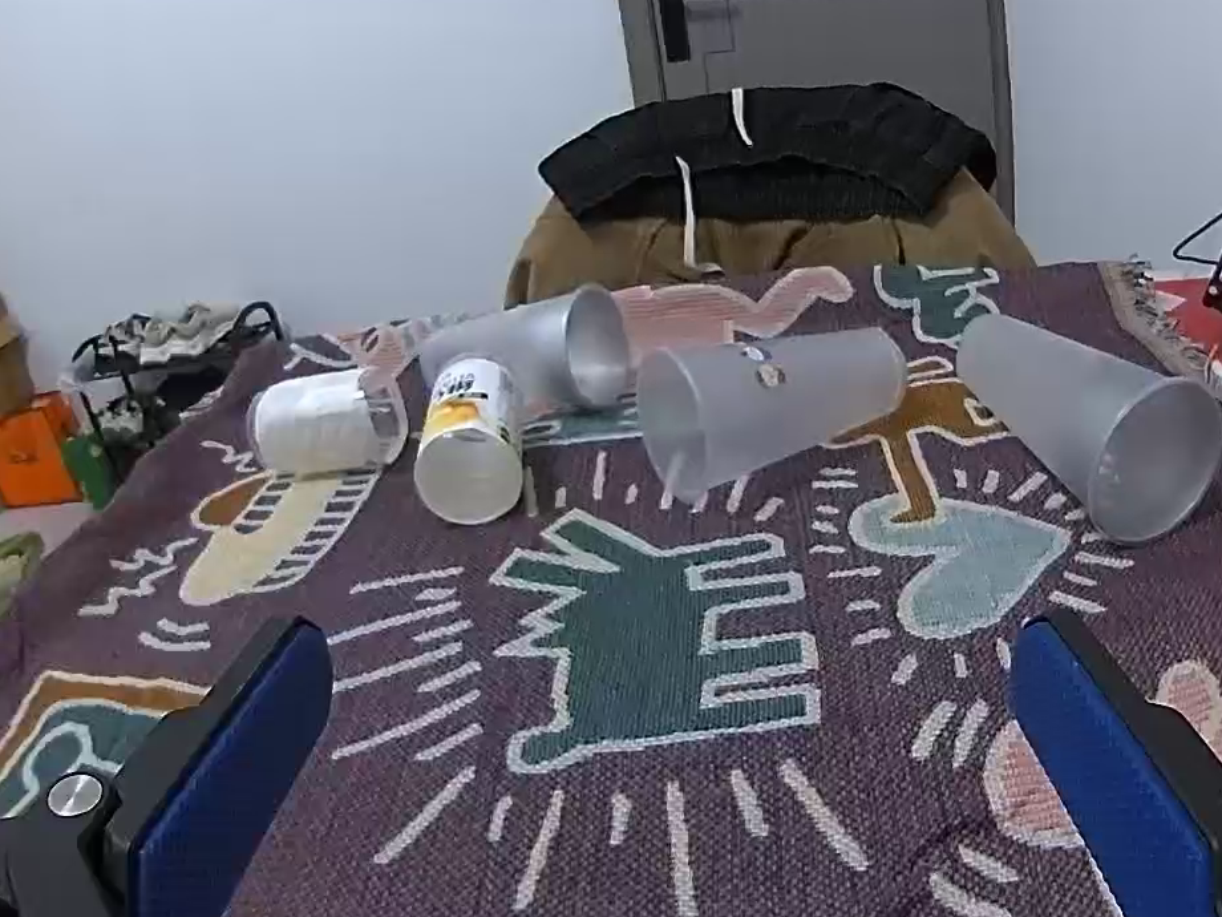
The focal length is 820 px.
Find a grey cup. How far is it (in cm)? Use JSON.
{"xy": [545, 343], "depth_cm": 54.4}
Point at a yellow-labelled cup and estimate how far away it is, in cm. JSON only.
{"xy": [469, 437], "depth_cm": 44.5}
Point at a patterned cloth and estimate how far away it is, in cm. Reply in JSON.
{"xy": [656, 667], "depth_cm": 34.2}
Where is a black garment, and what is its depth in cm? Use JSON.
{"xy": [764, 164], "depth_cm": 85.6}
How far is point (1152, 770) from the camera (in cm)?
7.0
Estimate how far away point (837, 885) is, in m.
0.232
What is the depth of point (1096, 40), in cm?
127.4
